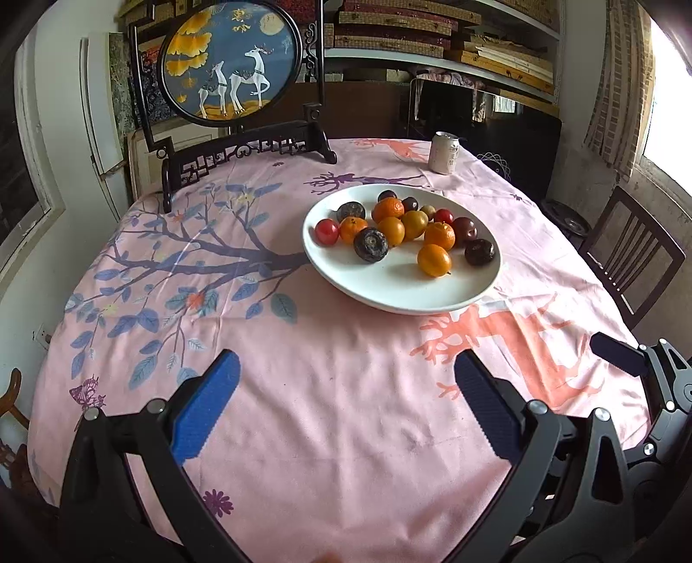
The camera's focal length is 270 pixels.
From where the picture was taken, point <296, 321> is about 262 millimeters away.
In the comparison between point <225, 459> and point <285, 163>, the closer to the camera is point <225, 459>.
The segment joining point <285, 163> and point <296, 321> has a length of 427 millimeters.
Along the camera's viewing axis, point <345, 121> is 1101 millimeters out.
Given point <215, 126> and point <305, 498>, the farther one from the lens is point <215, 126>.
The z-distance from the camera to point <449, 275> is 307 millimeters.
